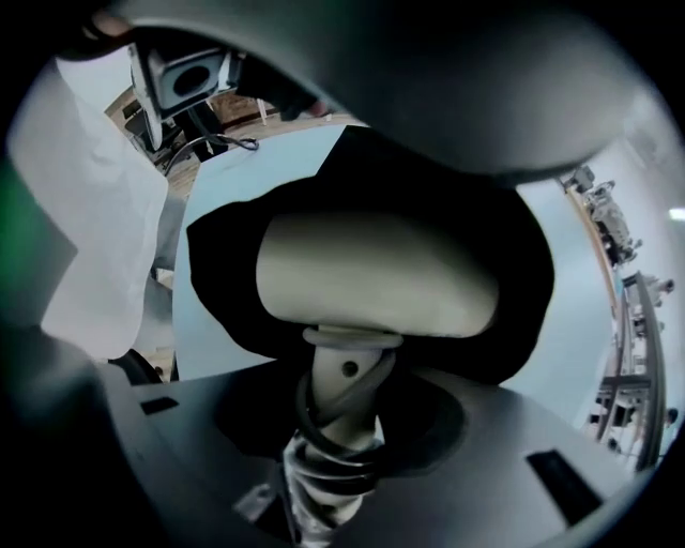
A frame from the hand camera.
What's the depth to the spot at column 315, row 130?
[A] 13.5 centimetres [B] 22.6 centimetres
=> [B] 22.6 centimetres
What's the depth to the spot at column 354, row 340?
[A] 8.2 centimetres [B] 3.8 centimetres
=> [A] 8.2 centimetres
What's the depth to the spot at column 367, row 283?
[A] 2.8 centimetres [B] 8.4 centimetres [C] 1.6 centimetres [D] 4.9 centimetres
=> [B] 8.4 centimetres
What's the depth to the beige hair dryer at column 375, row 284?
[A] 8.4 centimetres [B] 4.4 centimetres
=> [A] 8.4 centimetres
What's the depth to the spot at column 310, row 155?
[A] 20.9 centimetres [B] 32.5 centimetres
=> [A] 20.9 centimetres
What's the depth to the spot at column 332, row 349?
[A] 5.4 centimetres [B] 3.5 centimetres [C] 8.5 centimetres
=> [C] 8.5 centimetres
